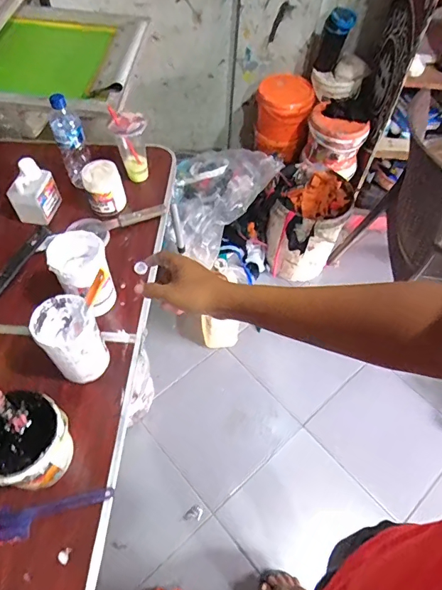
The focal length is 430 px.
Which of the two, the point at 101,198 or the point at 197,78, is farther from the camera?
the point at 197,78

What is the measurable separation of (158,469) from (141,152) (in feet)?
3.047

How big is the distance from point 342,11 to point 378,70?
0.245m

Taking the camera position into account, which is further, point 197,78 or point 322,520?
point 197,78

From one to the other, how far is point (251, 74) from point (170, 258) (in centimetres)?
155.9

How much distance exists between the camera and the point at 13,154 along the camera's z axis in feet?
3.533

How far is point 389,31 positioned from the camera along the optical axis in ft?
4.872

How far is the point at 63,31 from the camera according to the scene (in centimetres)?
134.7

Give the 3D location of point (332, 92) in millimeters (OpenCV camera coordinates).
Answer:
(438, -797, 1680)

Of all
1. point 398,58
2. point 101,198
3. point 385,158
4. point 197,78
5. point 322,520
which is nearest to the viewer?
point 101,198

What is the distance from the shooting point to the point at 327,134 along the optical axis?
159.3 cm

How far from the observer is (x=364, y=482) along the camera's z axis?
1.414 meters

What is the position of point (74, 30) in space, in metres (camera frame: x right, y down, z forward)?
(-0.463, -0.838, 1.352)

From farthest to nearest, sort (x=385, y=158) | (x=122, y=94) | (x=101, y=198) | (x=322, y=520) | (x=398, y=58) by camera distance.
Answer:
(x=385, y=158)
(x=398, y=58)
(x=322, y=520)
(x=122, y=94)
(x=101, y=198)

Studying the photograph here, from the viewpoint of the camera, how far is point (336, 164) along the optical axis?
1.667 meters

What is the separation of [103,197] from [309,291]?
0.678 metres

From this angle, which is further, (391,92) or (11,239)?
(391,92)

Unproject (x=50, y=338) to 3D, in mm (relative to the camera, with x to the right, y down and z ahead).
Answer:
(-305, 78, 760)

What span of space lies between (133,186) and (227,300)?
0.701 m

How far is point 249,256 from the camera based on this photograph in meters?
1.712

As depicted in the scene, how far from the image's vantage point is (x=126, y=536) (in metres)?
1.217

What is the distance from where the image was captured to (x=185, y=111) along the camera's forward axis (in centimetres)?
202.5

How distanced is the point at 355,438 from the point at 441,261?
66.6 centimetres
